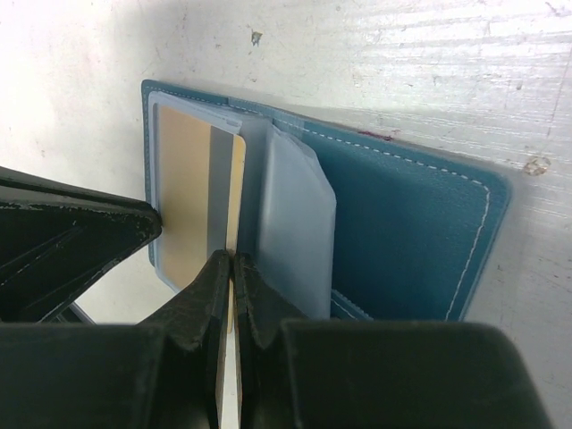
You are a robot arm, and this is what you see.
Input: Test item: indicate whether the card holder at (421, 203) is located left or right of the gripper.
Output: right
